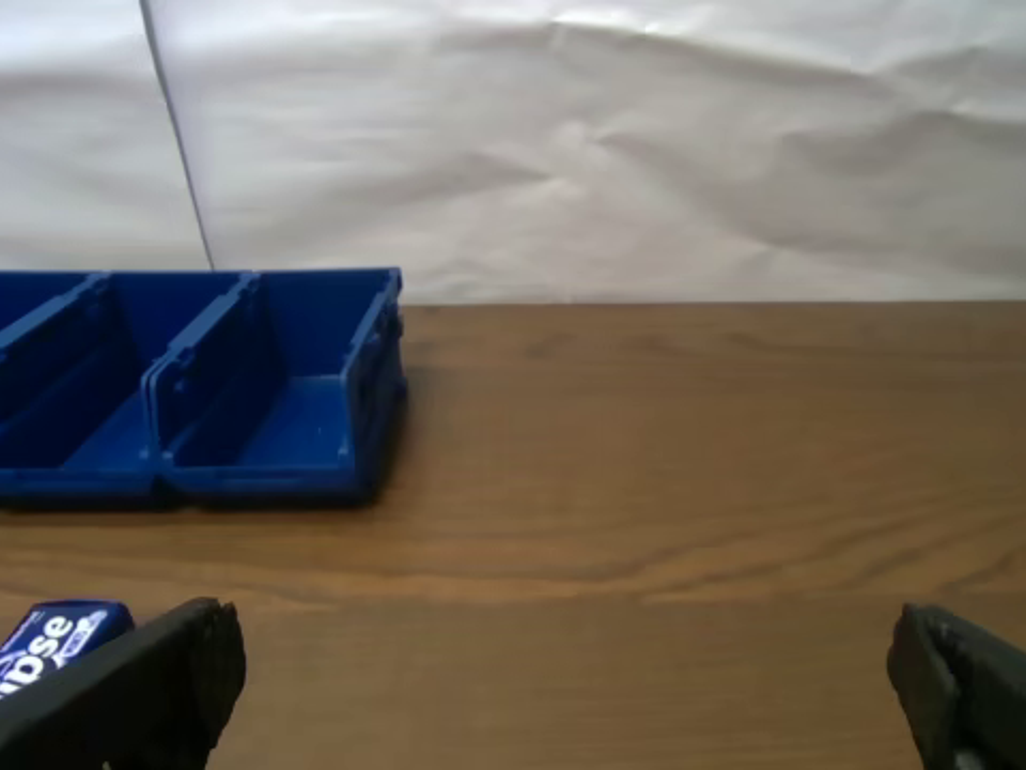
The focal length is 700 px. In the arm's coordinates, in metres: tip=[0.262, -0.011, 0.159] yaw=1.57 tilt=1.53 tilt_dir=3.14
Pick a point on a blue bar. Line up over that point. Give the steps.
Blue bar: at (39, 655)
Going straight down, the gripper lands: below the image
Error right in the image: about -0.204 m
Error up in the image: about 0.102 m
Image right, in the arm's axes = (cos(yaw), sin(yaw)) = (cos(1.57), sin(1.57)) = (0.001, 1.000)
Image up, in the arm's axes = (-sin(yaw), cos(yaw)) = (-1.000, 0.001)
Move = error right * image right + error up * image up = -0.204 * (0.001, 1.000) + 0.102 * (-1.000, 0.001) = (-0.102, -0.204) m
Target = tip + move = (0.262, -0.011) + (-0.102, -0.204) = (0.160, -0.215) m
Distance to move = sqrt((-0.102)^2 + (-0.204)^2) = 0.228 m
Lined up before the move (within 0.02 m)? 0.228 >= 0.02, so no
